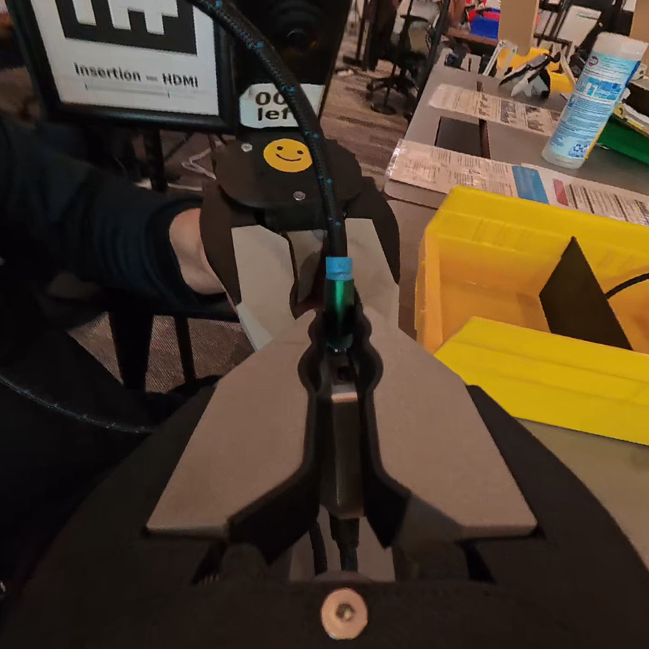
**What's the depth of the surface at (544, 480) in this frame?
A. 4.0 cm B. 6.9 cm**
B. 6.9 cm

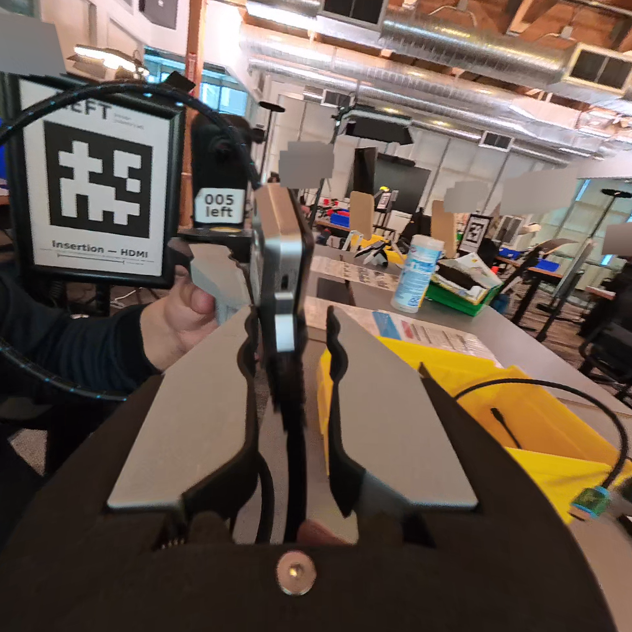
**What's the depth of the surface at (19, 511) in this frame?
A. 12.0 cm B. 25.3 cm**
B. 25.3 cm

